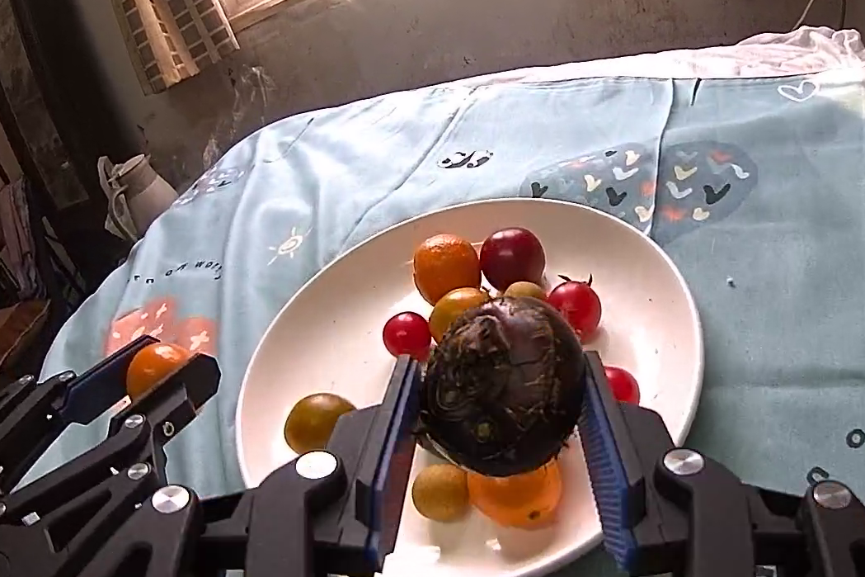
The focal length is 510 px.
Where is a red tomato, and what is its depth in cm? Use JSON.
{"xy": [575, 302], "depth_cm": 26.4}
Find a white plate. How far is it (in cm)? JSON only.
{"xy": [323, 343], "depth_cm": 31.2}
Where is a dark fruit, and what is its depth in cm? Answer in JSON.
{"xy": [501, 388], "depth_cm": 10.9}
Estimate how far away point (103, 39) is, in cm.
113.0
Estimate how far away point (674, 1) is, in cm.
90.8
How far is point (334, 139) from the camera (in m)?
0.605
